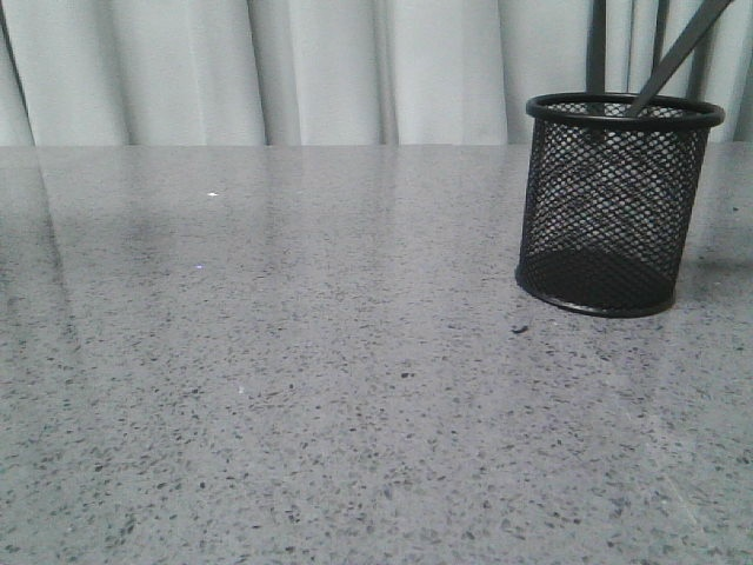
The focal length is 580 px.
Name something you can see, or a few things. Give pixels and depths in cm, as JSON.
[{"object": "black mesh pen bucket", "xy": [611, 177], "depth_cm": 26.1}, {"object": "grey curtain backdrop", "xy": [73, 72], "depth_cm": 63.7}]
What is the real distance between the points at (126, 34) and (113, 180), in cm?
16.9
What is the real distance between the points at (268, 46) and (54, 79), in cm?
23.9
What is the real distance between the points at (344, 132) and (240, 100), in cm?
12.1
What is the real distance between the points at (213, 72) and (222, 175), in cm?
11.5
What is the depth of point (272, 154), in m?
0.72
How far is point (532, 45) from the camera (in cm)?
67.4
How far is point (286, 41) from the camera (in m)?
0.66
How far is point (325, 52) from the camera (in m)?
0.63
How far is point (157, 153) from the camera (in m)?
0.71
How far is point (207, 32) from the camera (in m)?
0.62
